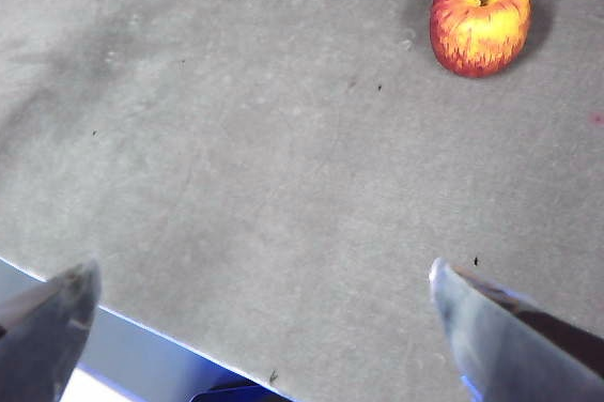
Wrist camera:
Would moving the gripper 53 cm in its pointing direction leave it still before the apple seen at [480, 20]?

no

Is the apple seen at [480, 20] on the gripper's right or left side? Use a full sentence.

Measured against the claw, the apple seen at [480, 20] lies right.

